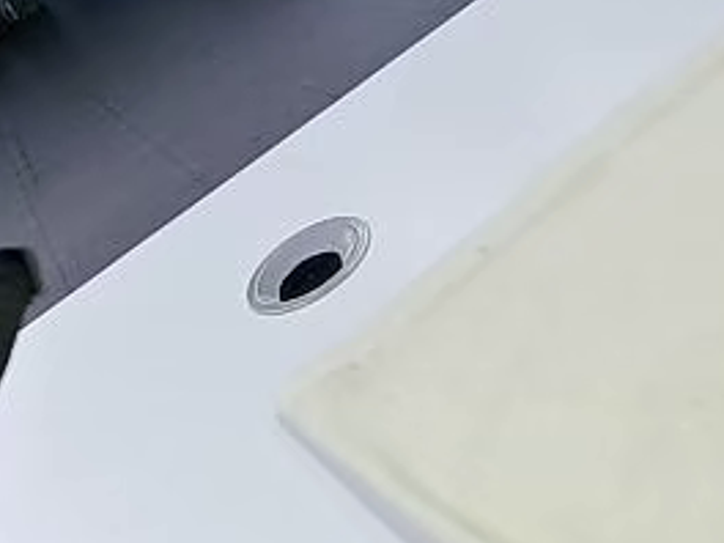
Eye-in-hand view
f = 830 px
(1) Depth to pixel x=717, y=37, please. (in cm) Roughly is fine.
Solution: 39
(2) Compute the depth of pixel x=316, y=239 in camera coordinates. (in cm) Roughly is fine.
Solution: 45
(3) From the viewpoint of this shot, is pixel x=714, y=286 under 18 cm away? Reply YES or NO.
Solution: NO
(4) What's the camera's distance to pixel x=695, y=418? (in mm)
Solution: 223
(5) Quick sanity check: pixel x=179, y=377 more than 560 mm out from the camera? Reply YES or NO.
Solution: NO
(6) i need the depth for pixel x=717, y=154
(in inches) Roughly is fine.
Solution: 13
